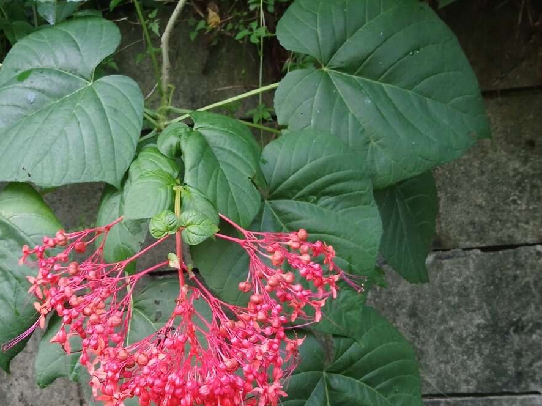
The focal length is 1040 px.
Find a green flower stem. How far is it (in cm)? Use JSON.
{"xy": [226, 101], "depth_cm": 153.5}
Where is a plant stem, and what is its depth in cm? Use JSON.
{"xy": [167, 36], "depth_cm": 167.3}
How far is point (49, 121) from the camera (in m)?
1.411
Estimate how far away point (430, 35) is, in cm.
150.0
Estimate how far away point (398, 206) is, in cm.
160.5
